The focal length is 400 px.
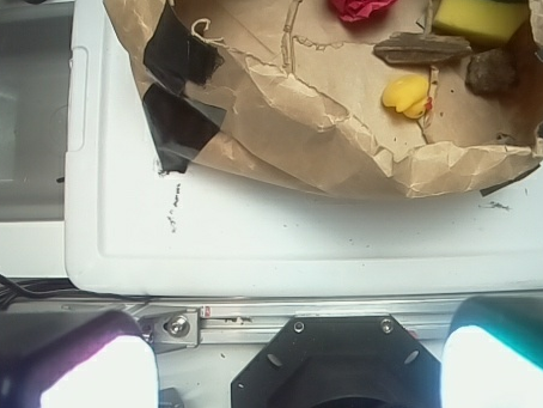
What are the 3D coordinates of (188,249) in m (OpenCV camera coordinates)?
(-0.062, 0.034, 0.295)

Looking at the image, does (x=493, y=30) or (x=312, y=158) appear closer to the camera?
(x=312, y=158)

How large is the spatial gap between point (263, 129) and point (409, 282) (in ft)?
0.540

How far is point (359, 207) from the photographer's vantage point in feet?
0.943

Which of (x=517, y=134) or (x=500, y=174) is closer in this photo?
(x=500, y=174)

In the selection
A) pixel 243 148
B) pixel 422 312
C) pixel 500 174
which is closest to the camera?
pixel 500 174

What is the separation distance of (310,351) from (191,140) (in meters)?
0.159

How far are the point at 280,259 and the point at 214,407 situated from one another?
4.65 inches

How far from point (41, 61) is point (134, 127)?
0.337 feet

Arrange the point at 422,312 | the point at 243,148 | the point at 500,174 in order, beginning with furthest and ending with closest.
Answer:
the point at 422,312 > the point at 243,148 > the point at 500,174

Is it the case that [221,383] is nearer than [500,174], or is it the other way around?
[500,174]

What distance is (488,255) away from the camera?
27.8 cm

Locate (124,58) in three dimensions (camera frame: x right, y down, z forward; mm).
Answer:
(-116, -115, 309)

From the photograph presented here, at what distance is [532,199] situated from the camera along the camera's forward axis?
0.913 feet

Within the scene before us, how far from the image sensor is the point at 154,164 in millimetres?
301

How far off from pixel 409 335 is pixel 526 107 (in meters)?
0.176

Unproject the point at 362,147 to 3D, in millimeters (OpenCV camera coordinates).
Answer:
(39, -24, 166)

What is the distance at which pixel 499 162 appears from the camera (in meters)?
0.183

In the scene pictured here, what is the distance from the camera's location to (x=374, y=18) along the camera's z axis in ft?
0.974

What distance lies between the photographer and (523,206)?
278mm

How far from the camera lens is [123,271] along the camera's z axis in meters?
0.298

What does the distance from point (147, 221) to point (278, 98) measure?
0.169 m

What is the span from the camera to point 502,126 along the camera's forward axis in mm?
278
